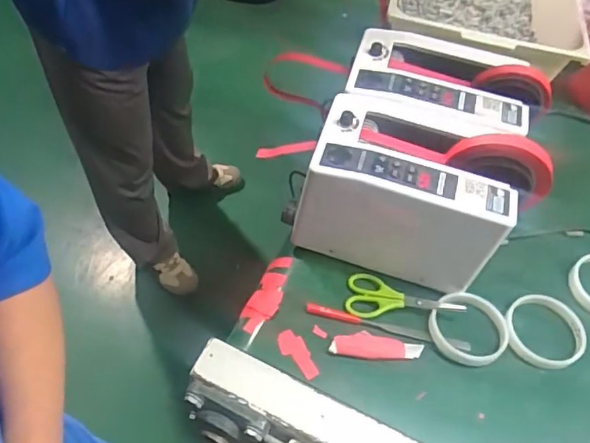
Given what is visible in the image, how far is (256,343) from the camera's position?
1.887 feet

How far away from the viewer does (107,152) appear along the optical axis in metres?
1.086

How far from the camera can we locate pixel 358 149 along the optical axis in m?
0.560

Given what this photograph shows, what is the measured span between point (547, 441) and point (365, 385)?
7.23 inches

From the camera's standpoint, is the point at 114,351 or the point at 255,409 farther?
the point at 114,351

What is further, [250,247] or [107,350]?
[250,247]

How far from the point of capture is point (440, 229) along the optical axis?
1.843 feet

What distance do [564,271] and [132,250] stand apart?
102.6 cm

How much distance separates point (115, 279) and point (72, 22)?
762 millimetres

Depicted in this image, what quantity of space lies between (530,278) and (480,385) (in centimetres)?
15.2

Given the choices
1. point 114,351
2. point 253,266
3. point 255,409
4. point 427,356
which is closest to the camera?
point 255,409

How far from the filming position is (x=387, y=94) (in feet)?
2.002

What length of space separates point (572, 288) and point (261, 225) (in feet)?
5.106

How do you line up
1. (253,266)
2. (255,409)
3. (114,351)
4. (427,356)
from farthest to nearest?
(253,266) → (114,351) → (427,356) → (255,409)

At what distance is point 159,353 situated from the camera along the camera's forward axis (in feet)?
4.380

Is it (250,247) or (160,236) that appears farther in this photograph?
(250,247)

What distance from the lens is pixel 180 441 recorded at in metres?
1.232

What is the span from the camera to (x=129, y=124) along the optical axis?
1.025 metres

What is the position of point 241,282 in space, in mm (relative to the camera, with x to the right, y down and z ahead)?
(-148, 168, 1463)

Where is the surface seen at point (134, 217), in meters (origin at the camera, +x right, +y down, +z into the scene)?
(-0.393, -0.011, 1.280)

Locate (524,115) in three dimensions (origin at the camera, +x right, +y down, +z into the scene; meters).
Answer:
(0.265, -0.123, 0.631)

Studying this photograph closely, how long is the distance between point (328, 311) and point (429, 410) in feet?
0.471

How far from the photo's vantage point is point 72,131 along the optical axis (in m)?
1.062
